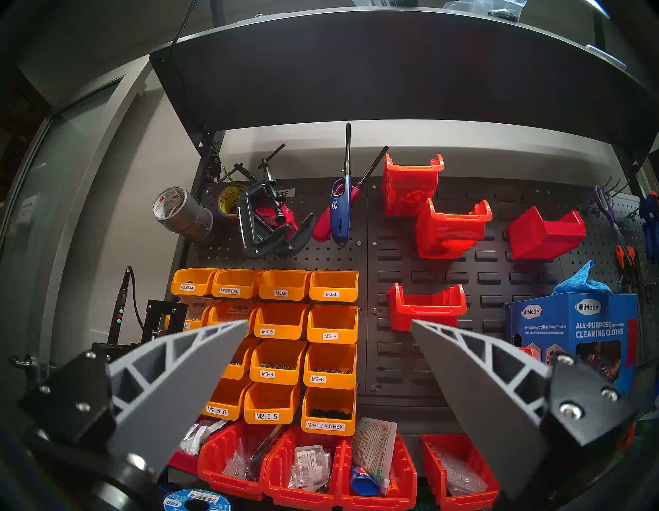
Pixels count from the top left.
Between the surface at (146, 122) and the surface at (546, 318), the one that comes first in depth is the surface at (546, 318).
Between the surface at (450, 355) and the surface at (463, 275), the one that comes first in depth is the surface at (450, 355).
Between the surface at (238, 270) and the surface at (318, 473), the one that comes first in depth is the surface at (318, 473).
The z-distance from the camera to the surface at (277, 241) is 43cm.
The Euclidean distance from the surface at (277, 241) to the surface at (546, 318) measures 46cm.
